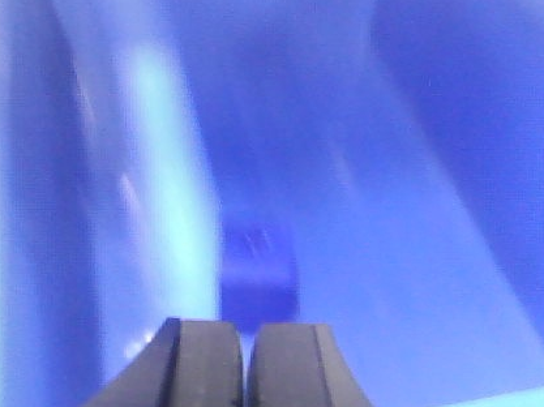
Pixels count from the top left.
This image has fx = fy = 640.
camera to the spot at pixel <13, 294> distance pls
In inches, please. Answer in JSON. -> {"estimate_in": 10.4}
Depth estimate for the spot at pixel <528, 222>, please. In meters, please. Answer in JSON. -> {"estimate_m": 0.439}
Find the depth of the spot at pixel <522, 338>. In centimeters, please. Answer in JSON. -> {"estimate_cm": 43.5}
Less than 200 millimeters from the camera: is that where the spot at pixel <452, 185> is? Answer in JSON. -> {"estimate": false}
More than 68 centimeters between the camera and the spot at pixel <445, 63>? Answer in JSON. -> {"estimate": false}
